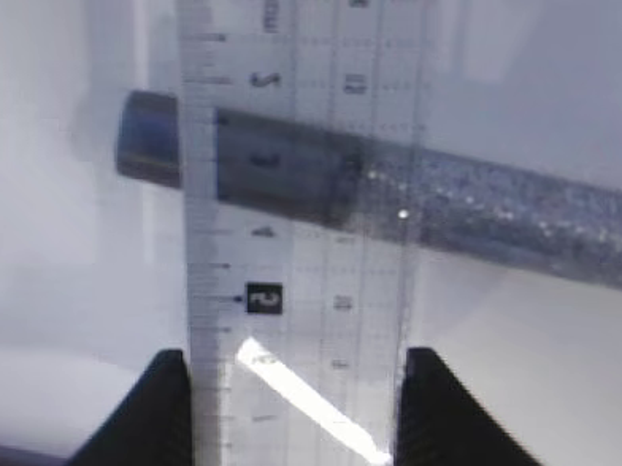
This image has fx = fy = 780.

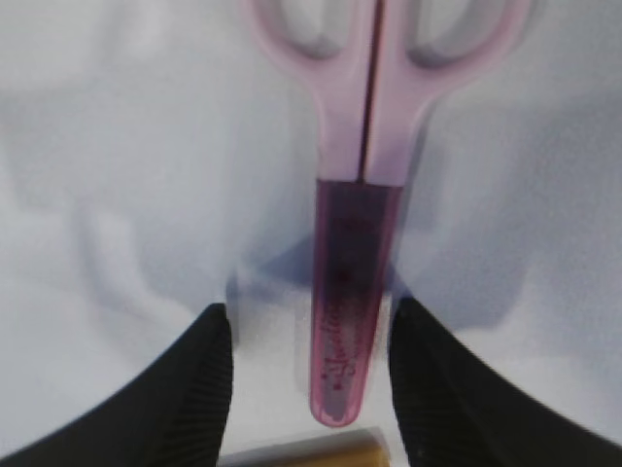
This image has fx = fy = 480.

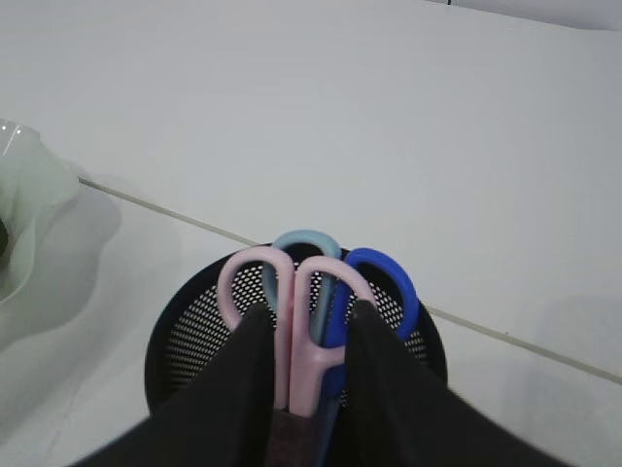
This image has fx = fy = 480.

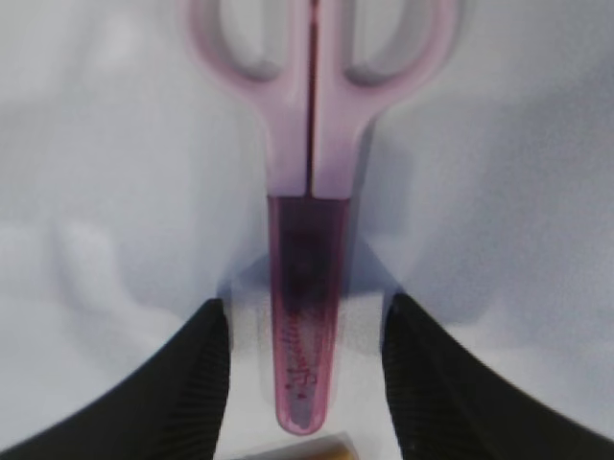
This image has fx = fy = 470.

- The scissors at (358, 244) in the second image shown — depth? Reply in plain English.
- Depth: 11 cm.
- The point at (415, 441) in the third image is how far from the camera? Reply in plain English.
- 6 cm, roughly.
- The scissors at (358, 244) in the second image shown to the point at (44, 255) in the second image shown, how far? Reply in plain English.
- approx 8 cm
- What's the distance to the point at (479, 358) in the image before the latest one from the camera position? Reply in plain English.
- 26 cm from the camera.
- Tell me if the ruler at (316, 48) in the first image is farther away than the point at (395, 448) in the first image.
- no
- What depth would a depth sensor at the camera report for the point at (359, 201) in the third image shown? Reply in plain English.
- Somewhere near 35 cm.
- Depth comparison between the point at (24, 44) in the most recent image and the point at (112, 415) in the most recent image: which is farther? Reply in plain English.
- The point at (24, 44) in the most recent image.
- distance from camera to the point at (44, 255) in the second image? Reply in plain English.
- Roughly 12 cm.
